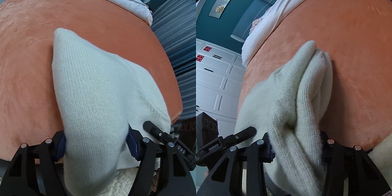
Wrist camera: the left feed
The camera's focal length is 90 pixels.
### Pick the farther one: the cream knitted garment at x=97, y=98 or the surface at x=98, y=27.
surface at x=98, y=27

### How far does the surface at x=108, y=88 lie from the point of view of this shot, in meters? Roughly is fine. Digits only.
0.11

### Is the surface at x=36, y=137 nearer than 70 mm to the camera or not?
no

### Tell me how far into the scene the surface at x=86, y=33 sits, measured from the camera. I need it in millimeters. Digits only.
268

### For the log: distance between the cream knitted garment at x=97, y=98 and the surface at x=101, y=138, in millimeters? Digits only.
41

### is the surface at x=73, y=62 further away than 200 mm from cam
no

